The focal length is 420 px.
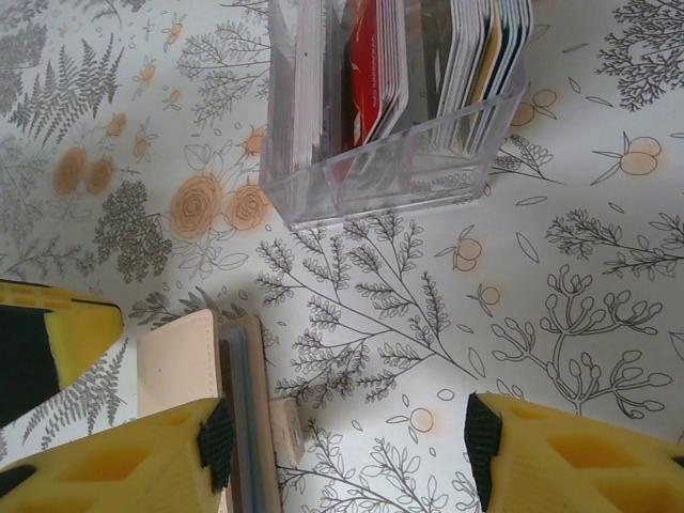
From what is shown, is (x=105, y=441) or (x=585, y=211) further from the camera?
(x=585, y=211)

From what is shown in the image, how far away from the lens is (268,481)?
0.18 m

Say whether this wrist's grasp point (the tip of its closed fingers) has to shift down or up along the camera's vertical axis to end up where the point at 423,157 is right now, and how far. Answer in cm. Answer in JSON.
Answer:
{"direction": "up", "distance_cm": 7.0}

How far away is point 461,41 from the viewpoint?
0.342 ft

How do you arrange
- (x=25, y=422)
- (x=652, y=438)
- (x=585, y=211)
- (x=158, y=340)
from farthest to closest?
1. (x=25, y=422)
2. (x=158, y=340)
3. (x=585, y=211)
4. (x=652, y=438)

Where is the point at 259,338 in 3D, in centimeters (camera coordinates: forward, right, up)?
(20.2, -4.2, -4.0)

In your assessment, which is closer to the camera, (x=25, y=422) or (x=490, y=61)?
(x=490, y=61)

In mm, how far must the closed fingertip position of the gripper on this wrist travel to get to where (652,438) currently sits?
56

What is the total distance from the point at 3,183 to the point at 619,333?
0.46 meters

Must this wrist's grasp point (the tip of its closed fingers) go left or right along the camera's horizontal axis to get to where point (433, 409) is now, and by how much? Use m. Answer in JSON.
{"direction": "right", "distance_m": 0.033}

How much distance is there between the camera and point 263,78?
24.4cm

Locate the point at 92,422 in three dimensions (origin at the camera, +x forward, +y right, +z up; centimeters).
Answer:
(24.4, -14.9, -9.8)

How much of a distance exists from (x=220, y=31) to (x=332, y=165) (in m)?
0.19

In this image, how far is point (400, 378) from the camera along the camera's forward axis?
0.17 metres

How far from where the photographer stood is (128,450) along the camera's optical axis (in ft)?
0.23

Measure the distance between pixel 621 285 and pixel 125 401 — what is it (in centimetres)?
25.0

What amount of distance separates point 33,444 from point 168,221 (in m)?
0.17

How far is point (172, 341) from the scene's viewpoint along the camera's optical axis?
0.613ft

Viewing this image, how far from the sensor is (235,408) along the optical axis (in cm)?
18.2

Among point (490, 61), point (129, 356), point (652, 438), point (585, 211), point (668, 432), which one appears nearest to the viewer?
point (652, 438)

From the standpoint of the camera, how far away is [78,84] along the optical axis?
13.51 inches

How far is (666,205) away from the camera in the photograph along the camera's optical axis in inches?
5.56

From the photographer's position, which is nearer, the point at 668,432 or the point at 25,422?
the point at 668,432

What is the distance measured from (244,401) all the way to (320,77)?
139mm

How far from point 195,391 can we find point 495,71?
0.522 ft

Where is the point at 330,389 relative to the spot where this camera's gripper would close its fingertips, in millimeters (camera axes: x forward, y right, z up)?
(88, -7, -22)

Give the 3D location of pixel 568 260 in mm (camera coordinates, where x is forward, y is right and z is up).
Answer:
(151, 81, -1)
